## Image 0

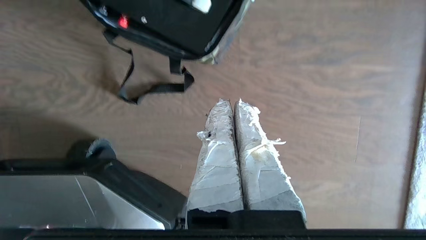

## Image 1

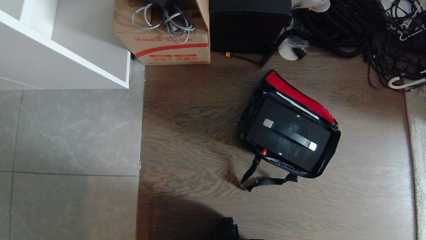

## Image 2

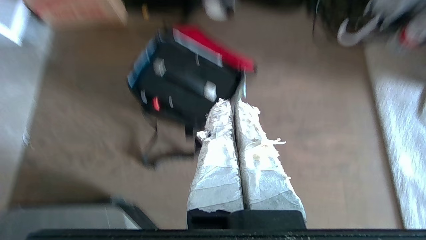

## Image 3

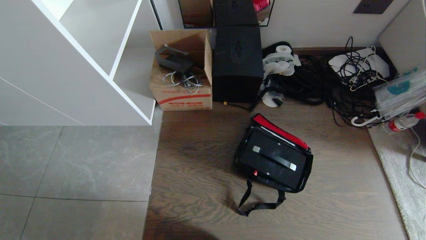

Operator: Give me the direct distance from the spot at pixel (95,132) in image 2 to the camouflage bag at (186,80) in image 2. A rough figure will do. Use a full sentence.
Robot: The distance of the spot at pixel (95,132) in image 2 from the camouflage bag at (186,80) in image 2 is about 15 in.
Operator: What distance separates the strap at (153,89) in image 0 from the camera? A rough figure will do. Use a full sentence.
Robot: From where the picture was taken, the strap at (153,89) in image 0 is about 22 in away.
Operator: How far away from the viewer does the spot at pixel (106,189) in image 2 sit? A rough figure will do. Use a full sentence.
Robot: The picture puts the spot at pixel (106,189) in image 2 at a depth of 27 in.
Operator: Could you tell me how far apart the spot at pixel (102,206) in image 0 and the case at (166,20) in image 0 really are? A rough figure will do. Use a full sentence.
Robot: The distance of the spot at pixel (102,206) in image 0 from the case at (166,20) in image 0 is about 14 in.
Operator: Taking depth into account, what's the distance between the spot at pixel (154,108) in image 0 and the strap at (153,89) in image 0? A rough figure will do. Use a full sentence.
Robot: From the spot at pixel (154,108) in image 0 to the strap at (153,89) in image 0 it is 2 in.
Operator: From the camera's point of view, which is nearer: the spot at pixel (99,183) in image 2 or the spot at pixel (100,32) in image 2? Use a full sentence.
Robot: Comparing how far the spot at pixel (99,183) in image 2 and the spot at pixel (100,32) in image 2 are from the camera, the nearer is the spot at pixel (99,183) in image 2.
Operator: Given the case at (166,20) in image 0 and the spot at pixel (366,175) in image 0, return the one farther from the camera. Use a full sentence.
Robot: Of the case at (166,20) in image 0 and the spot at pixel (366,175) in image 0, the one farther from the camera is the spot at pixel (366,175) in image 0.
